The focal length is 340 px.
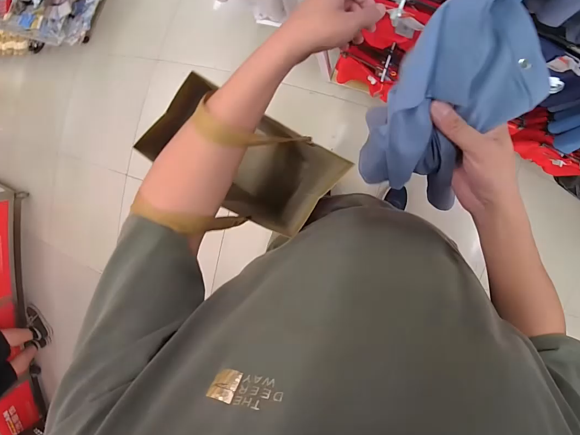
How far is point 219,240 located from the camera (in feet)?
5.095

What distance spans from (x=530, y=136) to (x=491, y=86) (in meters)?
0.893

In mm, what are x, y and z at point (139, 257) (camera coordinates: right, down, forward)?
(-121, 31, 248)

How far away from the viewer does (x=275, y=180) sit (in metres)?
0.723

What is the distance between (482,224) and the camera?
0.290m

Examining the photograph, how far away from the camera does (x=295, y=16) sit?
296 mm

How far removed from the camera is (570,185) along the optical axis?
1146 mm

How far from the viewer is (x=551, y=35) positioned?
42.5 cm

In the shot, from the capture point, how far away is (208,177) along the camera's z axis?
12.56 inches

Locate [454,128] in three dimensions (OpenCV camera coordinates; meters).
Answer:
(0.136, -0.076, 0.251)

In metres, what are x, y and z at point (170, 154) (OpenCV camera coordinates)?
(-0.113, -0.059, 0.299)

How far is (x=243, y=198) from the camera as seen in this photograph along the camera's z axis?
0.709m

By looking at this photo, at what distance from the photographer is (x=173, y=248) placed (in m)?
0.273
